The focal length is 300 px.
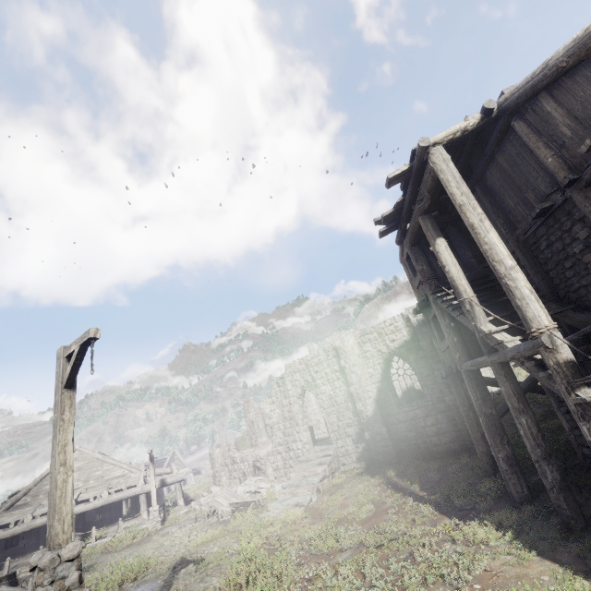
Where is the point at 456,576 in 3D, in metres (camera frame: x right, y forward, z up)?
(3.18, 5.82, -5.54)

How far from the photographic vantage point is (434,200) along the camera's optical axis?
892 cm

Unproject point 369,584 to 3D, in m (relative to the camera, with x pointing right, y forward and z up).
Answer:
(1.62, 6.46, -6.31)

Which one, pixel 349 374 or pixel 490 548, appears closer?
pixel 490 548

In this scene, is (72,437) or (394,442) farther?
(394,442)

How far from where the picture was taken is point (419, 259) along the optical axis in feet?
37.2

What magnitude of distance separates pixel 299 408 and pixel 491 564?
1523 cm

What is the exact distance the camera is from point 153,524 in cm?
1902

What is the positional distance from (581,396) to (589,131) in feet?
16.7

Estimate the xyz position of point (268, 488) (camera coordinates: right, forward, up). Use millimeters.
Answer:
(-1678, 18203, -11917)

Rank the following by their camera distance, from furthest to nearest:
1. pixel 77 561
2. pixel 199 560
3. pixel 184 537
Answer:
pixel 184 537, pixel 199 560, pixel 77 561

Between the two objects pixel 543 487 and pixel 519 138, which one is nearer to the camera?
pixel 519 138

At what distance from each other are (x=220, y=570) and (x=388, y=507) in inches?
261

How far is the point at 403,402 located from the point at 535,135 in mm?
18517

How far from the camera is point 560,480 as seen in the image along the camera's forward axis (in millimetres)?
6645

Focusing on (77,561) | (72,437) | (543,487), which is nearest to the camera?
(77,561)

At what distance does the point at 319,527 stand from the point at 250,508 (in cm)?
555

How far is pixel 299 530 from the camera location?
12.4 metres

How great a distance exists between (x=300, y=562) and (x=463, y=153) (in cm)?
1309

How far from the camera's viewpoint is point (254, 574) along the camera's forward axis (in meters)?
7.75

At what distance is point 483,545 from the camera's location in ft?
21.9

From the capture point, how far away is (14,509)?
20.2 metres

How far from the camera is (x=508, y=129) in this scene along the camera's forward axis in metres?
7.77
